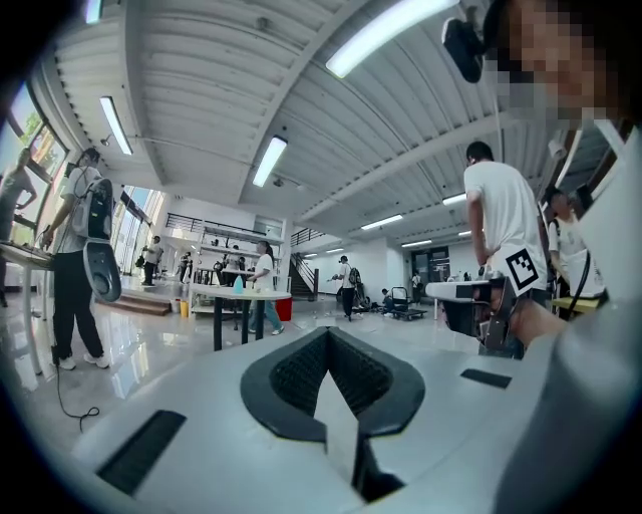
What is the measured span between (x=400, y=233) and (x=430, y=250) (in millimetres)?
1958

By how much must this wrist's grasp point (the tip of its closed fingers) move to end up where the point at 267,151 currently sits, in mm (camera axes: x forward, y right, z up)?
(1612, -744, 1454)

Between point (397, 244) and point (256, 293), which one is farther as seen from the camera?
point (397, 244)

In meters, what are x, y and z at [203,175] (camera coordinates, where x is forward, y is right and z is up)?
(2.529, -2.568, 1.737)

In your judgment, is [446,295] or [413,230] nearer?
[446,295]

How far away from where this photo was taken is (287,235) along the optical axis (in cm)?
415.8

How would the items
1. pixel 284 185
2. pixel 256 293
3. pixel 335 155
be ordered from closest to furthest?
pixel 256 293 → pixel 335 155 → pixel 284 185

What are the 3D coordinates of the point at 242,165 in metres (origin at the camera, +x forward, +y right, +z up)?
(2.397, -1.504, 1.702)

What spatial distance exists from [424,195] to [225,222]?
29.250ft

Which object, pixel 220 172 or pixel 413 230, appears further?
pixel 413 230

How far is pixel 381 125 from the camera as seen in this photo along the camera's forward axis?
1.570 m

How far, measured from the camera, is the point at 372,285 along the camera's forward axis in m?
5.710

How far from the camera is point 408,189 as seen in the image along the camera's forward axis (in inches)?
111.06

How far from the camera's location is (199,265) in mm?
2561

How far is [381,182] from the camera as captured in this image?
8.998ft

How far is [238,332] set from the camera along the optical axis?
2104 mm

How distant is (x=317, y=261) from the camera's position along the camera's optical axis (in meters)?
7.638

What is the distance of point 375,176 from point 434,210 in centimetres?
216.8

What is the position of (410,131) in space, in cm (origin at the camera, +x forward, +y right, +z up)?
(154.5, 121.3, 171.3)

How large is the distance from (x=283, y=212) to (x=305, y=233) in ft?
9.563

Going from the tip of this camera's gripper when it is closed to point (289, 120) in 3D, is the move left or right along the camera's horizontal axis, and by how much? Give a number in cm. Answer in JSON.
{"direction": "left", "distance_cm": 44.6}

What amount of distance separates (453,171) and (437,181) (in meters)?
0.391

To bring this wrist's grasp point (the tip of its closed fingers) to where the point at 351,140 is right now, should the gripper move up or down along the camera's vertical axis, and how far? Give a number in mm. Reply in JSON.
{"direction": "up", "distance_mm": 1744}

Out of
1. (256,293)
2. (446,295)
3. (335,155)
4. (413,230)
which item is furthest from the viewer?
(413,230)

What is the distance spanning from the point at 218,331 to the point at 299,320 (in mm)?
2304

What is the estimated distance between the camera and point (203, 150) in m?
1.882

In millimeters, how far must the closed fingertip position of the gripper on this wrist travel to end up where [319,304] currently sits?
4839
